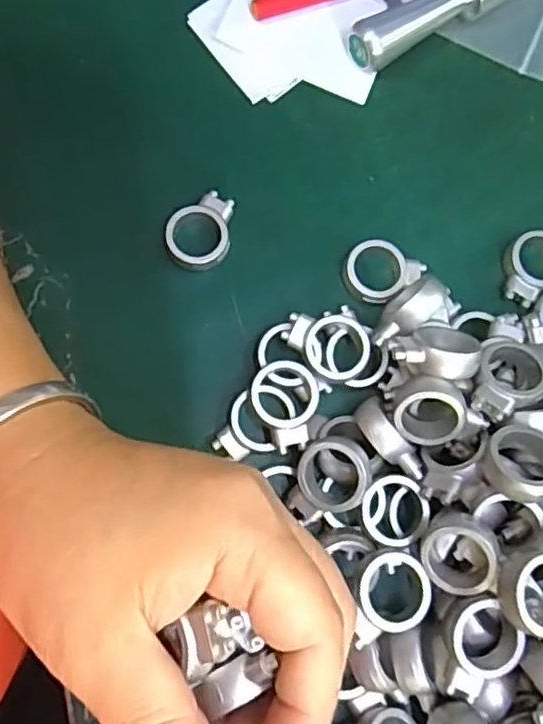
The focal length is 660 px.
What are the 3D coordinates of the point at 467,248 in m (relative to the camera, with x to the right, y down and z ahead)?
(0.086, -0.050, 0.284)

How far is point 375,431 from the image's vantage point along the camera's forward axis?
0.248 meters

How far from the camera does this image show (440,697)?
23.6 centimetres

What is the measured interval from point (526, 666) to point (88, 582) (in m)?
0.150

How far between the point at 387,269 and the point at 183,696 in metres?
0.179

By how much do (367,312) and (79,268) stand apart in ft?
0.399

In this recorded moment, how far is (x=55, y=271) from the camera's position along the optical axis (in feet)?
0.882

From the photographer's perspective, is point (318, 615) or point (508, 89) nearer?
point (318, 615)

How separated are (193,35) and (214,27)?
0.034 feet

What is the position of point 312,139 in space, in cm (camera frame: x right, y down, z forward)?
(1.8, -9.9, 28.5)

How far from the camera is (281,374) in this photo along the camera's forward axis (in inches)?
10.20

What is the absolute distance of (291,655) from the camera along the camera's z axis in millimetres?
167

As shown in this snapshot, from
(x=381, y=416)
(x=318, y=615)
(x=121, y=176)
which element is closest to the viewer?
(x=318, y=615)

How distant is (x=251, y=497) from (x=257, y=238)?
0.457 feet

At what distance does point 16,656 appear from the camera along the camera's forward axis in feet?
1.071

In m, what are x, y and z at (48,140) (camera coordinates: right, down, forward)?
(-0.096, -0.095, 0.278)

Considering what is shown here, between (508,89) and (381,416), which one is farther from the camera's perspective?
(508,89)

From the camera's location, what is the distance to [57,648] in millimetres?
162

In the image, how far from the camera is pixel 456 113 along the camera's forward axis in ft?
0.964

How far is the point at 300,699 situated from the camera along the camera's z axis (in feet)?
0.545

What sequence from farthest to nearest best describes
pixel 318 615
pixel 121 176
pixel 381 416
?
pixel 121 176 → pixel 381 416 → pixel 318 615

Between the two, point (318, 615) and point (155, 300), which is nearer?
point (318, 615)
